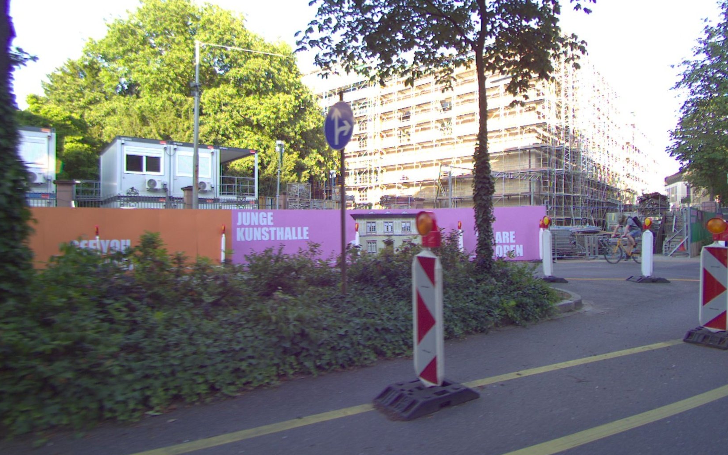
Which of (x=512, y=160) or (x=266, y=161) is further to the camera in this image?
(x=512, y=160)

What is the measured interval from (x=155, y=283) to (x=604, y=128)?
188 feet

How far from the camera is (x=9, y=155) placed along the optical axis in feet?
11.5

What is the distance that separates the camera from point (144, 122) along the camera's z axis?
32351mm

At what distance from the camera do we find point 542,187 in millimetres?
43223

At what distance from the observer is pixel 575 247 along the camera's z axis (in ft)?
62.3

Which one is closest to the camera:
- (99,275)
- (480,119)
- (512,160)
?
(99,275)

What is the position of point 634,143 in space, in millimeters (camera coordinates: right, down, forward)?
(45995, -13695, 76058)

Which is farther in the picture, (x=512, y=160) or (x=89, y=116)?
(x=512, y=160)

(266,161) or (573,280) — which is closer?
(573,280)

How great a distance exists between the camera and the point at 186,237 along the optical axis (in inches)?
532

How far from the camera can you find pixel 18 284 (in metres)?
3.53

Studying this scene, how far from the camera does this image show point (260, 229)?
47.8 ft

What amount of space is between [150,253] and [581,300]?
23.7ft

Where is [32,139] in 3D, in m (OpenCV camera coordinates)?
(-14.49, -3.70, 18.40)

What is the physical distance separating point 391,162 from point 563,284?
4175 cm

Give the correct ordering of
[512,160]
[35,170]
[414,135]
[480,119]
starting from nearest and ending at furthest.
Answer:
[480,119] → [35,170] → [512,160] → [414,135]

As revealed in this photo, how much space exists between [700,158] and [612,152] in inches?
872

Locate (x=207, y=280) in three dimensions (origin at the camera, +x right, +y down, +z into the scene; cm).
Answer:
(-187, 60, 517)

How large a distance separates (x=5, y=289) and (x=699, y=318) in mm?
7700

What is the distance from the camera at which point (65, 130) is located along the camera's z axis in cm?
2610

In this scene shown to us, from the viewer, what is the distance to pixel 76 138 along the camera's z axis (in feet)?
87.3

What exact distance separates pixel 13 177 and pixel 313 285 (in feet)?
12.4
